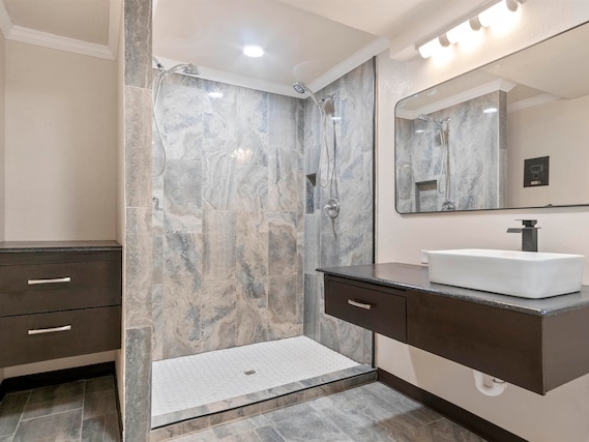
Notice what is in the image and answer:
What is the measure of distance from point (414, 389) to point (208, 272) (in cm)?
178

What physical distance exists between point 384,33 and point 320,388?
2177mm

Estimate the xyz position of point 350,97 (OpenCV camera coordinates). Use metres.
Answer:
(0.44, -0.96, 2.79)

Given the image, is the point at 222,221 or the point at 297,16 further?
the point at 222,221

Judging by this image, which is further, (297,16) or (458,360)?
(297,16)

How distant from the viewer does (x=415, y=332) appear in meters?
1.44

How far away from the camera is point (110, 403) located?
223 centimetres

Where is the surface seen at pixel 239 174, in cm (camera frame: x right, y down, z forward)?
(-47, -40, 316)

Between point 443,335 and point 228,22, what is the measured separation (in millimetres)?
2081

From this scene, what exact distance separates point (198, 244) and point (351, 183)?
1.33m

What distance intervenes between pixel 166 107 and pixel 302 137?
4.03ft

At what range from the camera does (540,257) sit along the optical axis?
1.36 meters

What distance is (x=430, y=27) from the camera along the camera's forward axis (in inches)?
74.1

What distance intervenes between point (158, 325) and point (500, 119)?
8.72ft

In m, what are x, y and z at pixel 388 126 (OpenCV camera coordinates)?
(0.63, -0.63, 2.38)

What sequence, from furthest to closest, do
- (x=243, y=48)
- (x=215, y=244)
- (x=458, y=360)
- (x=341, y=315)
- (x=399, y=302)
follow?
(x=215, y=244) → (x=243, y=48) → (x=341, y=315) → (x=399, y=302) → (x=458, y=360)

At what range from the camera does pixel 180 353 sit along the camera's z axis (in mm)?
2898

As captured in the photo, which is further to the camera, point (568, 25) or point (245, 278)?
point (245, 278)

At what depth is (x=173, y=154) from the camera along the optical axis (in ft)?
9.41

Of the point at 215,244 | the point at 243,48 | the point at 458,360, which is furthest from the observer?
the point at 215,244

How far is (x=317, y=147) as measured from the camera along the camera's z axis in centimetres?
325

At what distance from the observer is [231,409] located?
2003 millimetres

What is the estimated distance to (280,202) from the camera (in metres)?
3.34
